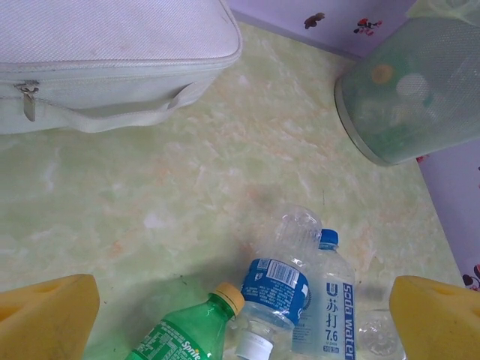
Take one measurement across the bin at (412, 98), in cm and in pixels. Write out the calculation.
Physical span ≈ 21.0 cm
Edge pixels: (396, 31), (434, 151)
Apparent span = sqrt((434 - 396)^2 + (151 - 31)^2) = 126 px
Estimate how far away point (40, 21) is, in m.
0.195
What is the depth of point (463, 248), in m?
0.664
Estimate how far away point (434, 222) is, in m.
0.623
